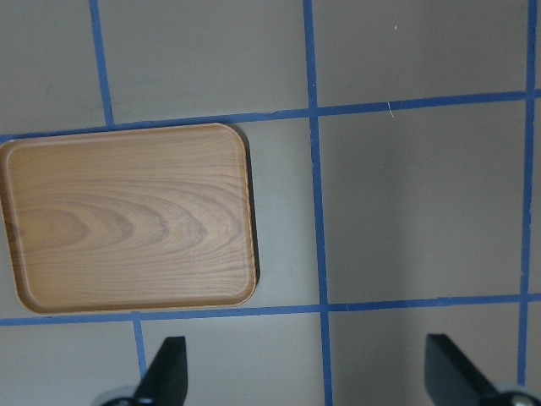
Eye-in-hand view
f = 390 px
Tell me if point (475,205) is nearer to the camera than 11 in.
no
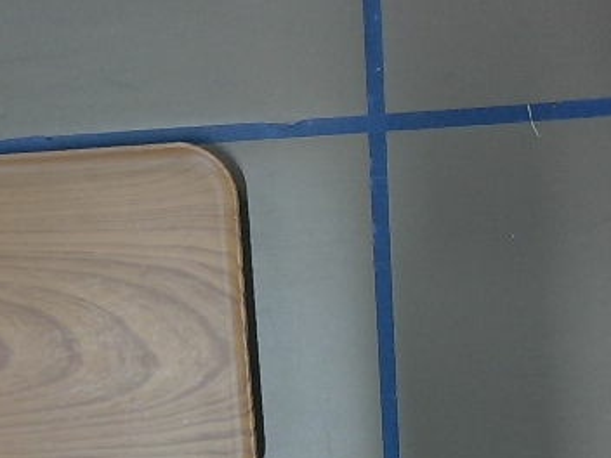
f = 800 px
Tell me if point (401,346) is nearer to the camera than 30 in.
yes
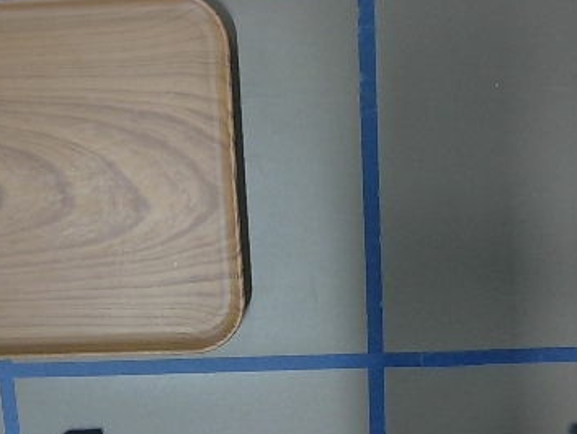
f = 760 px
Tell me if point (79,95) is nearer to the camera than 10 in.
no
